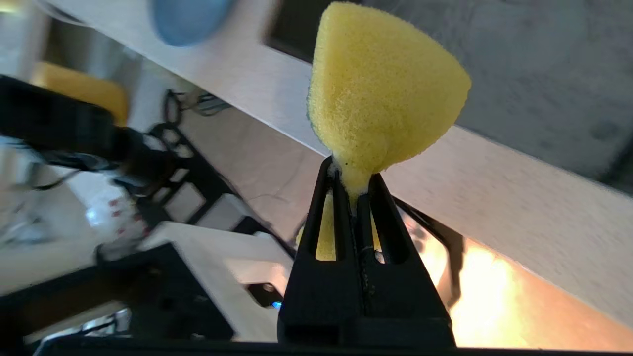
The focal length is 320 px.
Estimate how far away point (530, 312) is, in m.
1.072
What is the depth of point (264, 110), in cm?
47.7
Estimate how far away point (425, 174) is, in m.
0.360
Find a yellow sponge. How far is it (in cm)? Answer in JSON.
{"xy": [381, 93], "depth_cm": 10.3}
